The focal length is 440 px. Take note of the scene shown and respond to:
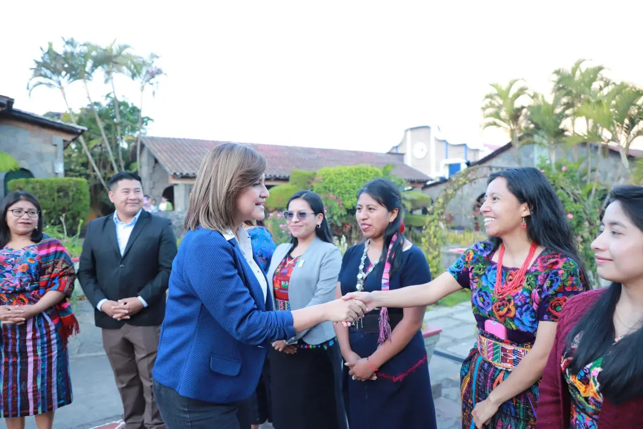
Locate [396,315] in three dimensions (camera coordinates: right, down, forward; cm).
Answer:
(47, 63, 275)

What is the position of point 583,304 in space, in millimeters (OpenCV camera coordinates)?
(999, 343, 1674)

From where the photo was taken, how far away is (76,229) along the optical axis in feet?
40.3

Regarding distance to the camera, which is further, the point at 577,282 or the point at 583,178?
the point at 583,178

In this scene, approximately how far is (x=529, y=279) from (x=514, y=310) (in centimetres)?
16

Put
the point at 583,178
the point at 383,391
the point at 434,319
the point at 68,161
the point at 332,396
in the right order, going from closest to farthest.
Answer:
the point at 383,391, the point at 332,396, the point at 434,319, the point at 583,178, the point at 68,161

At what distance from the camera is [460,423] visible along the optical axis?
3.77 metres

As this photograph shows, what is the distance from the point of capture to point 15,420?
127 inches

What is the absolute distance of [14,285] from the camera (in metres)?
3.24

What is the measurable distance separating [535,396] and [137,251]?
287 centimetres

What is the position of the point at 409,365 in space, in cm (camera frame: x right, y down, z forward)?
(54, 92, 267)

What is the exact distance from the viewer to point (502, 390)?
201 cm

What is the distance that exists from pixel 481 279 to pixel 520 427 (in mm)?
687

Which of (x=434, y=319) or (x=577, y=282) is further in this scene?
(x=434, y=319)

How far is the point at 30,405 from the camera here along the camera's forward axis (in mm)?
3162

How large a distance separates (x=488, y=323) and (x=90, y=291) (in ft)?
9.70

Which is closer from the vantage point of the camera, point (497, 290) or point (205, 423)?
point (205, 423)

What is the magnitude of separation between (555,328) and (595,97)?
536 inches

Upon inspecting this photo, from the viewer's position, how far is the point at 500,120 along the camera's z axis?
1667 centimetres

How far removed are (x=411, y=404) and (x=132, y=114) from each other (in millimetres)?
22960

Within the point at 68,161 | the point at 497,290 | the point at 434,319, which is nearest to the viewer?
the point at 497,290

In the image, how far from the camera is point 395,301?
2.52 metres

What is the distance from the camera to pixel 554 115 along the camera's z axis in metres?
14.2
